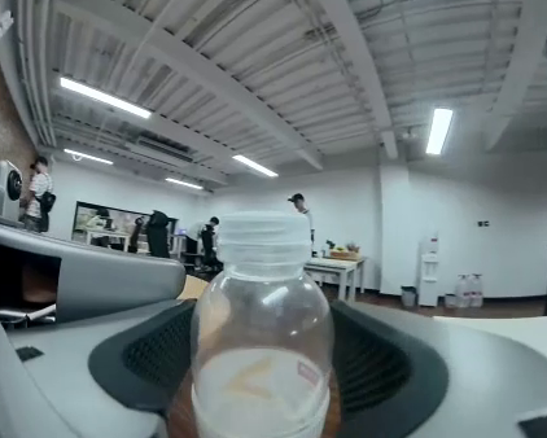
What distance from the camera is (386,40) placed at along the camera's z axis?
139.8cm

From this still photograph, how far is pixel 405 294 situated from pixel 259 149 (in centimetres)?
397.9

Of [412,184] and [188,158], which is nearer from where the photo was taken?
[412,184]

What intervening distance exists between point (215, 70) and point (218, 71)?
4.1cm

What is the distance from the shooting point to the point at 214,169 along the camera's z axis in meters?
5.58

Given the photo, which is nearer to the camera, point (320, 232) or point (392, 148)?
point (392, 148)

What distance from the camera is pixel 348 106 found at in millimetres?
2588

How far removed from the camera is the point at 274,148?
4.17 meters

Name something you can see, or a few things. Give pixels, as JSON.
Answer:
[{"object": "clear bottle", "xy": [257, 391]}]

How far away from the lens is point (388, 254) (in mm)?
3293

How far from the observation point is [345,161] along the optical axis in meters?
4.06

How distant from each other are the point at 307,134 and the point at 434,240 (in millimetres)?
2874

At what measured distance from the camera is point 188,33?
1433 millimetres

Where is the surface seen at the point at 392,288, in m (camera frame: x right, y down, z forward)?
(2.128, 1.262, 3.195)

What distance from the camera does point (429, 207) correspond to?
9.965 feet

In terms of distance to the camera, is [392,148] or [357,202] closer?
[392,148]

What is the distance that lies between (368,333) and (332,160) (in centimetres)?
457.3

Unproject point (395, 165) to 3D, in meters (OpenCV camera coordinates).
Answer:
(2.319, -0.979, 3.313)
